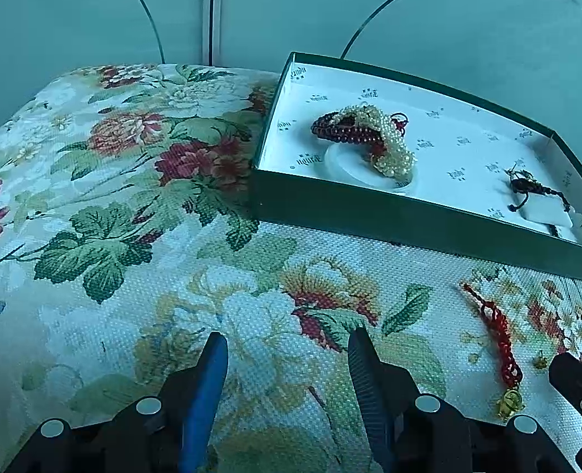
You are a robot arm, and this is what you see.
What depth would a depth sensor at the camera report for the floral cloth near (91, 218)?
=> The floral cloth near (91, 218) is at a depth of 18.3 cm.
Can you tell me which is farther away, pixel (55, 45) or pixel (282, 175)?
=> Depth comparison of pixel (55, 45) and pixel (282, 175): the farther is pixel (55, 45).
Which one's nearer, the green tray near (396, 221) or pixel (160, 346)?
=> Of the green tray near (396, 221) and pixel (160, 346), nearest the camera position is pixel (160, 346).
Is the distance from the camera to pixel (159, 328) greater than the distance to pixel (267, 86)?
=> no
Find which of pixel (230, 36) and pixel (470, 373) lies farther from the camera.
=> Between pixel (230, 36) and pixel (470, 373), the greater distance from the camera belongs to pixel (230, 36).
